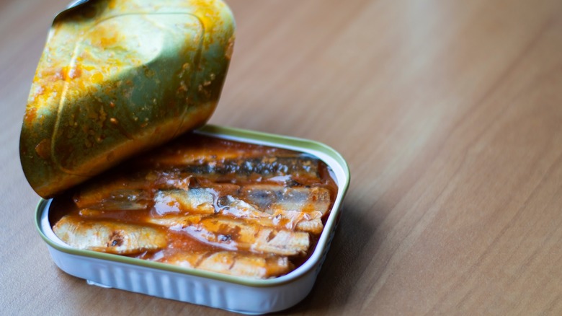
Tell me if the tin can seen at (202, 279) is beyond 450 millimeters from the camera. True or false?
false
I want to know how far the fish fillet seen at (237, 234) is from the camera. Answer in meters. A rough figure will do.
0.36 meters
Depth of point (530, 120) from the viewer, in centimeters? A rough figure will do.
43 centimeters
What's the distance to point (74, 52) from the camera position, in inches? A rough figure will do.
15 inches
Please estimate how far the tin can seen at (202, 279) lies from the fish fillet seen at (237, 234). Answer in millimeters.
25 millimeters
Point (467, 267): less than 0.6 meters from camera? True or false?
true
